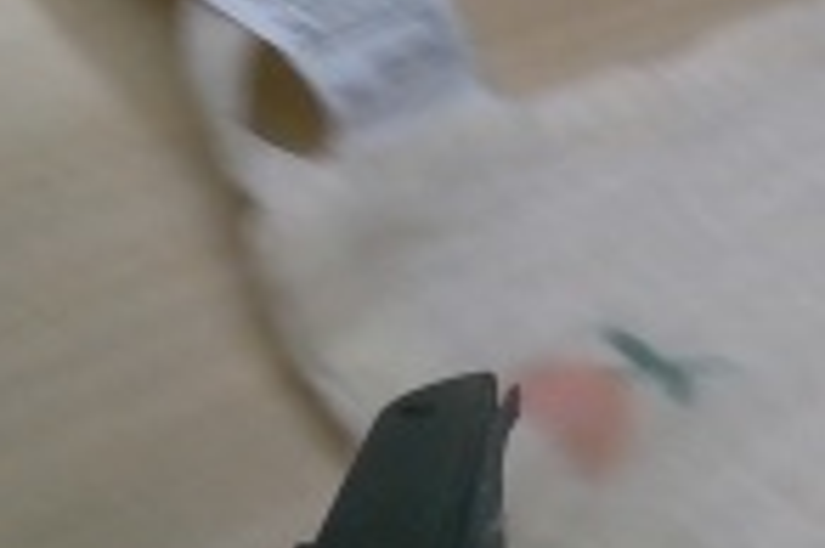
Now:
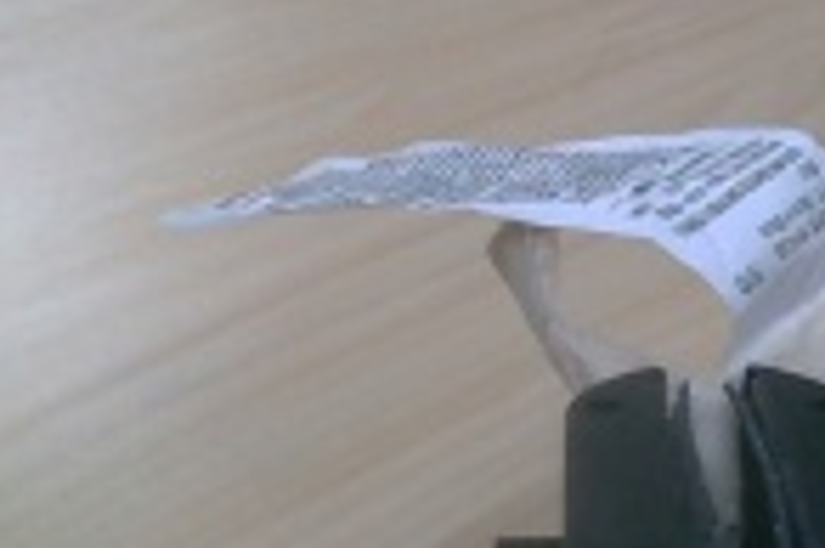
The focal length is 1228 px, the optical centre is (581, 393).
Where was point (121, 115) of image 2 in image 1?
out of view
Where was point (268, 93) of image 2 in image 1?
out of view
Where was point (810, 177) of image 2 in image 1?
moved
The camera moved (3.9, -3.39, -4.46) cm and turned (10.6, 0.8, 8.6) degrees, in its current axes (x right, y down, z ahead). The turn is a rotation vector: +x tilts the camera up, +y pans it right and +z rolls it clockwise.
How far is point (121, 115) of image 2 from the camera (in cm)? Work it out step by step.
In image 1: out of view, so can't triangulate
Depth by eye: about 31.5 cm
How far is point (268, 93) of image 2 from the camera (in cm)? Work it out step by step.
In image 1: out of view, so can't triangulate
Depth by eye: about 33.3 cm
